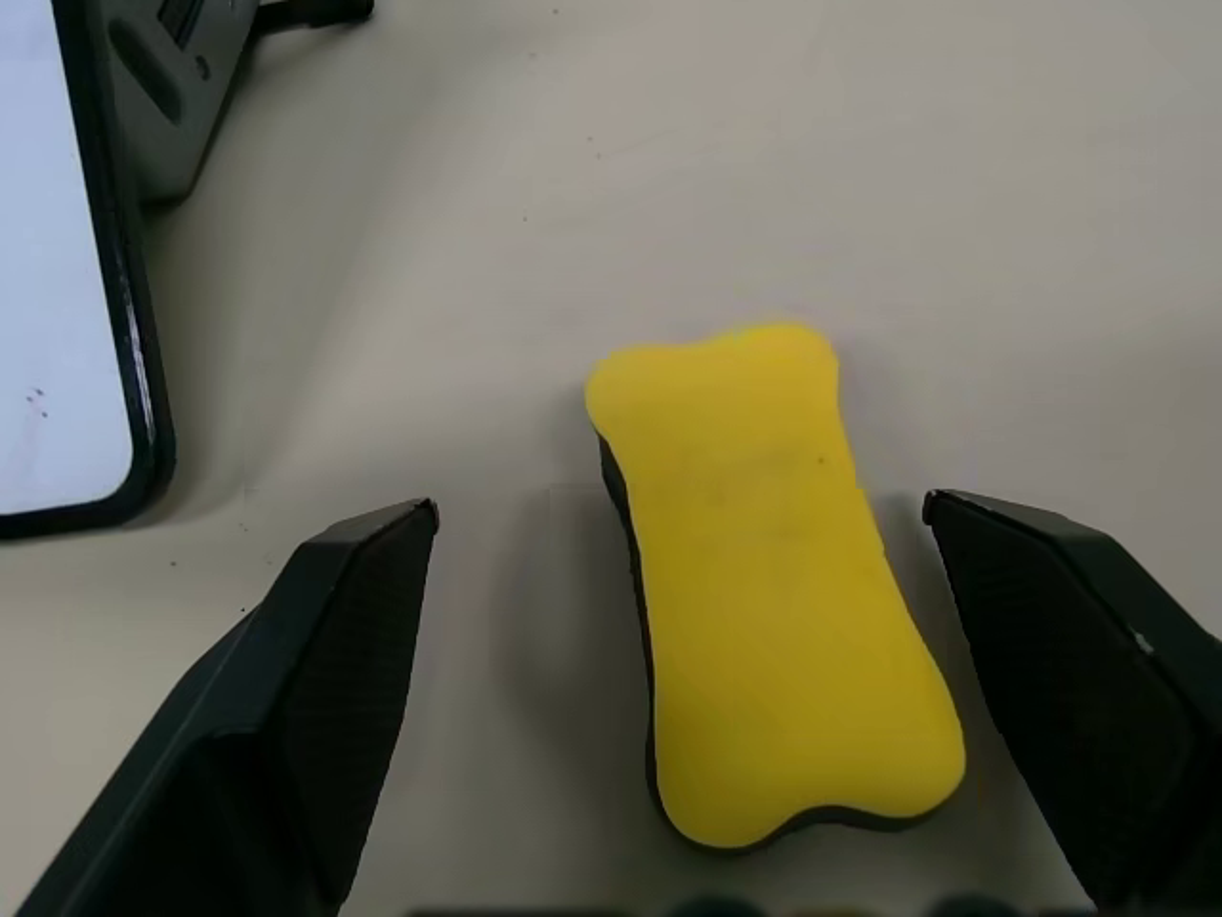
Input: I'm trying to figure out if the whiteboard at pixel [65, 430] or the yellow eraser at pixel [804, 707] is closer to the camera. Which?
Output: yellow eraser
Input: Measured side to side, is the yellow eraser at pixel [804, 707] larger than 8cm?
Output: Nope
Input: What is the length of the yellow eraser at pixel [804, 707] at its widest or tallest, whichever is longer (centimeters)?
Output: 6.8
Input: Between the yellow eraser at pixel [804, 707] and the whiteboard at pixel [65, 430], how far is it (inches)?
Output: 5.0
